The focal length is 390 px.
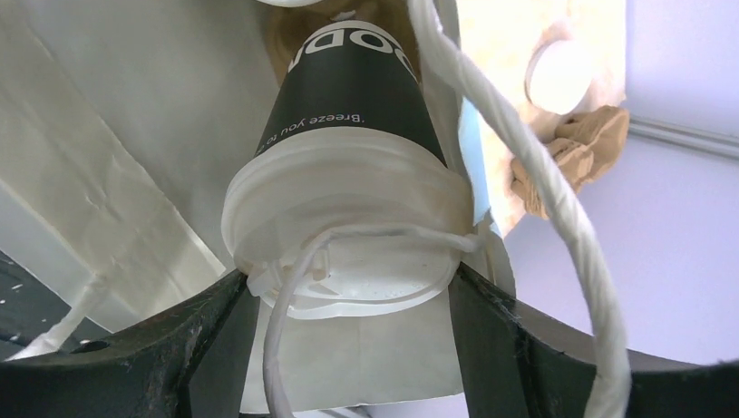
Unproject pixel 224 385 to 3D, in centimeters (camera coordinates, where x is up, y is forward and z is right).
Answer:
(-4.7, 10.3, -3.9)

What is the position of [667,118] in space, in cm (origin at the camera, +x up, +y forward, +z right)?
(16.2, 69.9, 53.3)

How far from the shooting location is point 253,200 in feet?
0.390

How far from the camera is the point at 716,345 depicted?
51.4 cm

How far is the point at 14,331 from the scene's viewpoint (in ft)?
0.945

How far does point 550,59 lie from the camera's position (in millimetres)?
506

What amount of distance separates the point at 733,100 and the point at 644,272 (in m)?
0.293

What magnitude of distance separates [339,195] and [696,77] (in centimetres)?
74.5

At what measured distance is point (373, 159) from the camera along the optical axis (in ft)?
0.381

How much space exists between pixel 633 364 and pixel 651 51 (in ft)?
2.504

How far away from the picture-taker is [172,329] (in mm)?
82

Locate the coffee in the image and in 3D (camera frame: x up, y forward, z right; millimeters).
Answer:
[353, 103], at (37, 138, -6)

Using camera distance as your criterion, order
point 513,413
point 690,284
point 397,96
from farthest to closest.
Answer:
1. point 690,284
2. point 397,96
3. point 513,413

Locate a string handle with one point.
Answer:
(559, 199)

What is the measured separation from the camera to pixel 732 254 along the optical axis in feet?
1.854

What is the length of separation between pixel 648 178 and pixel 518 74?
362 mm

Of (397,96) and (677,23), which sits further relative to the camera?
(677,23)

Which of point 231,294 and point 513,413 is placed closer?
point 513,413

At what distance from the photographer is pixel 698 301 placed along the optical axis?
0.551 meters
